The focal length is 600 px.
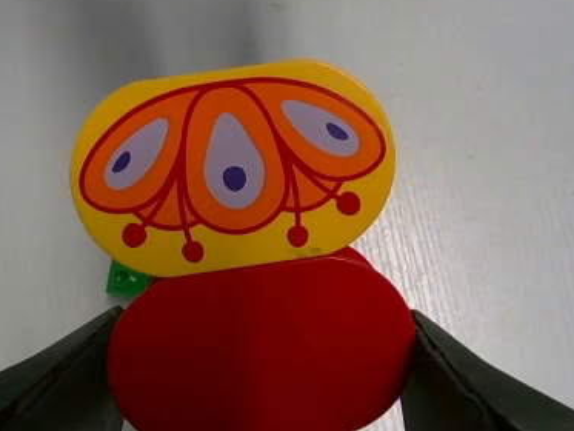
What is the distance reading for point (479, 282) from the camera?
0.309 m

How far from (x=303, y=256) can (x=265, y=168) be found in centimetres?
1.9

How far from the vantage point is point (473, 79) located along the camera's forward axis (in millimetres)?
342

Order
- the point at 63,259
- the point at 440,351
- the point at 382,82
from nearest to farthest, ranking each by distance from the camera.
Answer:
the point at 440,351 < the point at 63,259 < the point at 382,82

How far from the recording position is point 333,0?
0.355 metres

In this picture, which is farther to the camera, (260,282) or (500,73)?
(500,73)

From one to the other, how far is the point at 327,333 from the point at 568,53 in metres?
0.297

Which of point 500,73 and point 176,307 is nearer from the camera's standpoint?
point 176,307

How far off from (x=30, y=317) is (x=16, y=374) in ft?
0.730

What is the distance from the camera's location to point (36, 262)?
0.311 metres

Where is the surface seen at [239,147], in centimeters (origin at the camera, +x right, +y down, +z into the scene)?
(-0.9, -1.3, 11.7)

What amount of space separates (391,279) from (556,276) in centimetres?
8.7

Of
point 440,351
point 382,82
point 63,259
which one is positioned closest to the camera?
point 440,351

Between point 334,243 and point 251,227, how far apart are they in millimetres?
17

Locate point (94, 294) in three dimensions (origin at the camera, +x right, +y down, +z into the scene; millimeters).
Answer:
(-98, 41, 306)

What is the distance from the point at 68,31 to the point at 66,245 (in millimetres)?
125

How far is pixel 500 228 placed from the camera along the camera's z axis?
1.042 feet

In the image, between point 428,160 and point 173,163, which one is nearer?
point 173,163

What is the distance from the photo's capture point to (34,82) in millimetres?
340

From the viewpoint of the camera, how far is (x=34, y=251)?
1.025ft

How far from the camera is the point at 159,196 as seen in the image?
117mm

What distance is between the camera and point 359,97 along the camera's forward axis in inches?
4.59

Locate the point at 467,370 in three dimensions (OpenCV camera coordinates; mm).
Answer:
(31, 27, 102)
